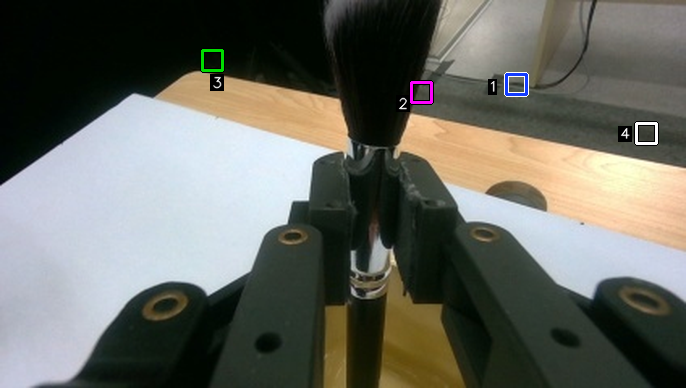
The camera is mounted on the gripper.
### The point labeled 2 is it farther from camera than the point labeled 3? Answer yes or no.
Yes.

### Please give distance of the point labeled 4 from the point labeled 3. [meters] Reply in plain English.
Just about 1.52 m.

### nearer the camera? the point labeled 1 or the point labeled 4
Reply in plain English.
Looks like the point labeled 4.

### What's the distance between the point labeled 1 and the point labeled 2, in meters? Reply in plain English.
Roughly 0.38 m.

